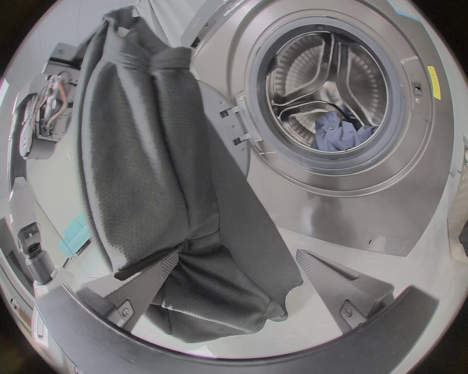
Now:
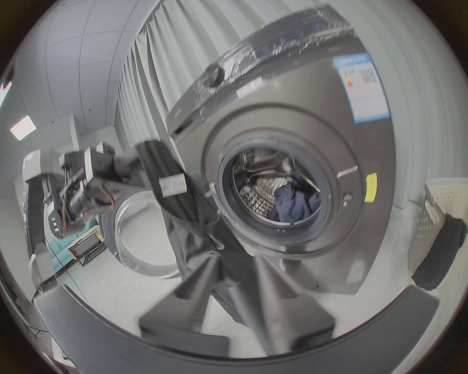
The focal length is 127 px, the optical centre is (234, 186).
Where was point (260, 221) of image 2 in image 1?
[303, 149]
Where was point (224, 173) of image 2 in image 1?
[258, 78]
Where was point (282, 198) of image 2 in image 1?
[326, 128]
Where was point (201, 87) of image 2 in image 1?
out of view
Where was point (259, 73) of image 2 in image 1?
out of view
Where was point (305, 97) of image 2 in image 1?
out of view
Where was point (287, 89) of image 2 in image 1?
out of view
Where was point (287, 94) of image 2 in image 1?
out of view
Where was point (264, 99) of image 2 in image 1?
out of view
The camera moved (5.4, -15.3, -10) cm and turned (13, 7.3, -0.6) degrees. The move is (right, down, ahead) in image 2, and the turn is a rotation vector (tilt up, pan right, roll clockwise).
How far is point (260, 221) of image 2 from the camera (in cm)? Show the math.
Match in image 1: (303, 149)
Lens distortion: too large to triangulate
Depth by eye ≈ 45.3 cm
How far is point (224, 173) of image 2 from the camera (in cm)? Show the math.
Match in image 1: (258, 78)
Lens distortion: too large to triangulate
Depth by eye ≈ 37.9 cm
